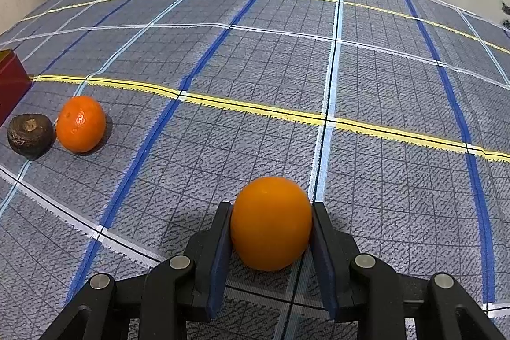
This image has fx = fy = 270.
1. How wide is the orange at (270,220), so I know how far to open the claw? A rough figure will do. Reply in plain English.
The true width of the orange at (270,220) is 31 millimetres.
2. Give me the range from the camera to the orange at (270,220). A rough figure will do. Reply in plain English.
The distance between the lens and the orange at (270,220) is 96 millimetres.
